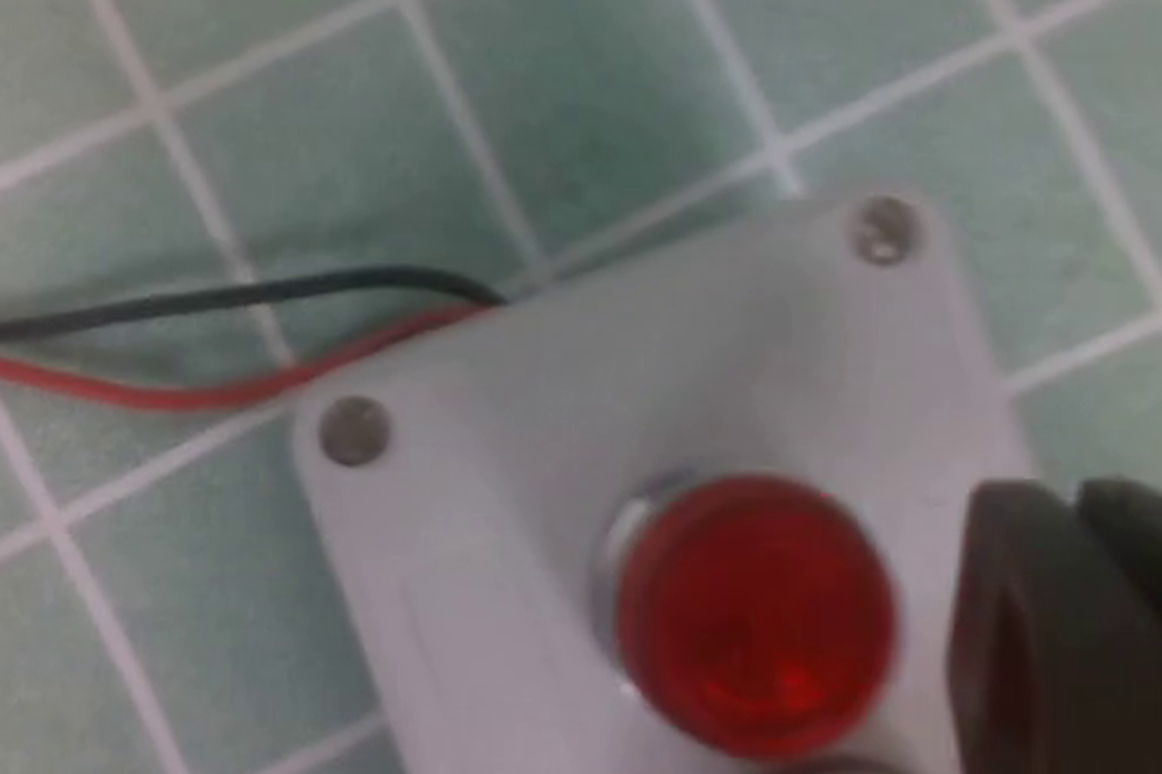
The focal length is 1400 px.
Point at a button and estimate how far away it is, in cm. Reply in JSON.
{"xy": [751, 610], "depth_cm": 12.7}
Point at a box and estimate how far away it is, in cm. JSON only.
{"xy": [470, 519], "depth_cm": 14.2}
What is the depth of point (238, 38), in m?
0.206
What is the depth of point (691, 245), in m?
0.145
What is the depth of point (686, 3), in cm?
20.9
